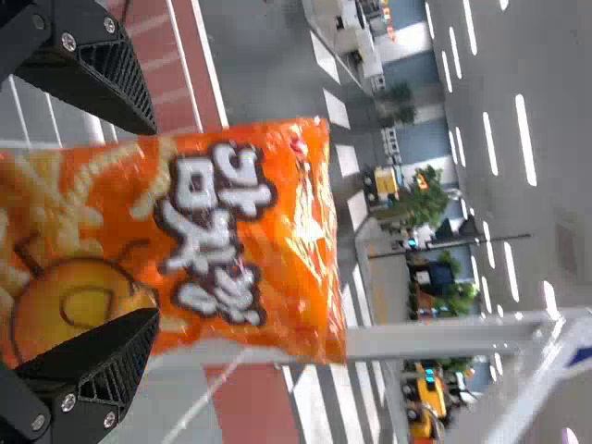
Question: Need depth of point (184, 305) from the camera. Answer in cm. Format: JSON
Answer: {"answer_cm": 19}

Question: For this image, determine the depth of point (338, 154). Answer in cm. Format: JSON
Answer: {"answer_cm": 577}

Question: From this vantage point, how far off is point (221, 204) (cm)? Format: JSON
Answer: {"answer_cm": 20}

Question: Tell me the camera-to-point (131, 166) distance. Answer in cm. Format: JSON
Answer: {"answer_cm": 19}

